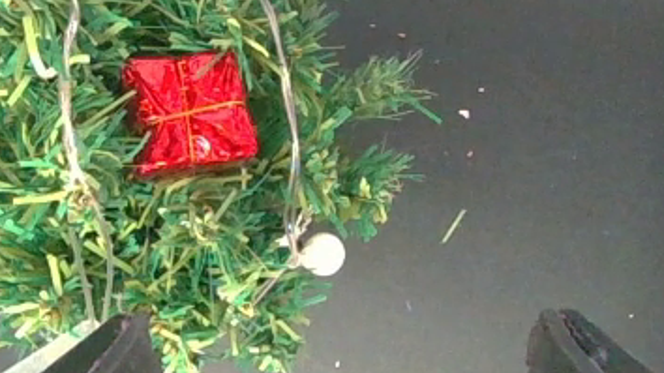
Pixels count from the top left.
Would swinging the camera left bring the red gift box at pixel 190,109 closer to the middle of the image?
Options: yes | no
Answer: yes
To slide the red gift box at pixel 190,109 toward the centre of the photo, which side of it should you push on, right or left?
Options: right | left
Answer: left
